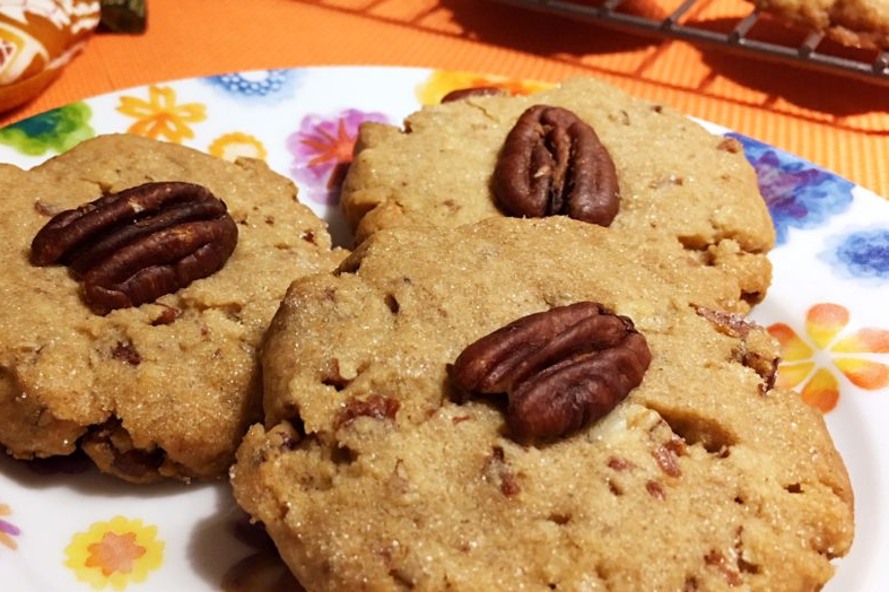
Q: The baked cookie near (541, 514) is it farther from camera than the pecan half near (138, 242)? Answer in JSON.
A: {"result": false}
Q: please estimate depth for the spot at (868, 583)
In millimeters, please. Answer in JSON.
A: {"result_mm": 190}
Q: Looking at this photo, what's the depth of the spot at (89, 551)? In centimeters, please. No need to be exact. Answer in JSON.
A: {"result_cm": 20}
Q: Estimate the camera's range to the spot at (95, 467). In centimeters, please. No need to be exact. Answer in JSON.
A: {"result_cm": 21}
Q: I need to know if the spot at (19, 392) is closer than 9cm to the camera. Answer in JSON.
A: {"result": false}
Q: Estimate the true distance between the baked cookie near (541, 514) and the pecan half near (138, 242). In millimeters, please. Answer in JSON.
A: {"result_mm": 68}
